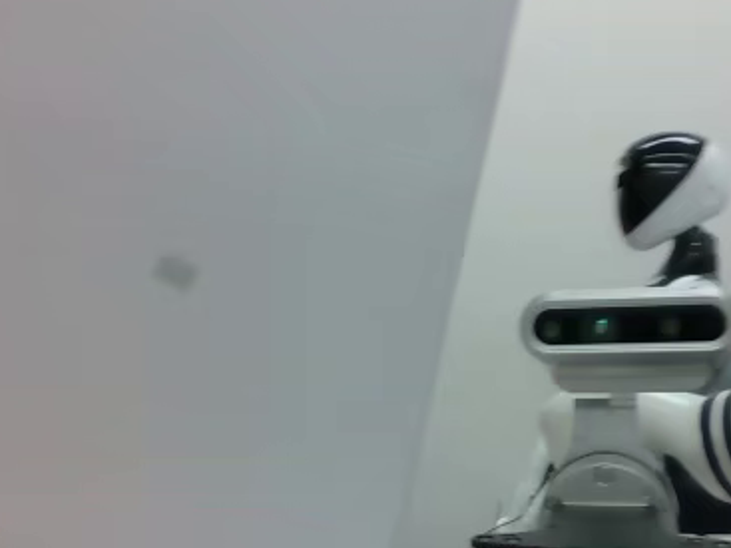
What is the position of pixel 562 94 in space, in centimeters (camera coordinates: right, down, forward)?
(41.5, -37.7, 262.0)

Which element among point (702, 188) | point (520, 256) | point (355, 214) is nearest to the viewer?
point (355, 214)

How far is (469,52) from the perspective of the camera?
2.898 ft

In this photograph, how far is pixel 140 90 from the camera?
2.965 ft

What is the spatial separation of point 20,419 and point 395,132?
35.2cm

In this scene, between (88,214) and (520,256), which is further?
(520,256)

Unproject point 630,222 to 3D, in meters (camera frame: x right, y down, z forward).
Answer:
(0.469, -0.091, 2.190)

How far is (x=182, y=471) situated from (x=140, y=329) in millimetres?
110

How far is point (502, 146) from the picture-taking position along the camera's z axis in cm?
263.5

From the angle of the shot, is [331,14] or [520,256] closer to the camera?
[331,14]

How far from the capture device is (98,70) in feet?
2.976

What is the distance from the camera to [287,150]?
89.3 cm

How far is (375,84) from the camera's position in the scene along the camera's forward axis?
88.8cm

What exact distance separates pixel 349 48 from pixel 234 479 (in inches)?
12.81

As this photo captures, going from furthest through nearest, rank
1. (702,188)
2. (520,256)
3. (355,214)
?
1. (520,256)
2. (702,188)
3. (355,214)

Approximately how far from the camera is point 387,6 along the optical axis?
889mm

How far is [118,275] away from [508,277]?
6.001ft

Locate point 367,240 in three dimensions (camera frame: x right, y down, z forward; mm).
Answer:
(1, -25, 886)

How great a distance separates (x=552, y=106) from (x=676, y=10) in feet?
1.017

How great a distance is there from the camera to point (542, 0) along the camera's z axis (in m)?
2.614

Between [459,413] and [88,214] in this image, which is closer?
[88,214]

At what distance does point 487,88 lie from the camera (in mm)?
885

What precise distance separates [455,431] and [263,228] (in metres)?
1.839
